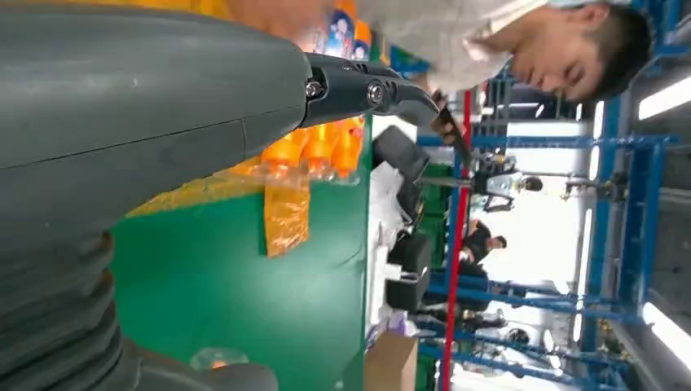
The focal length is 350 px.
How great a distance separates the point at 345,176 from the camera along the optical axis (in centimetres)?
68.9

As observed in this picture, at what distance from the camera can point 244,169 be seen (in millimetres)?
474

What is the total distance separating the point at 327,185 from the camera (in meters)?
0.744
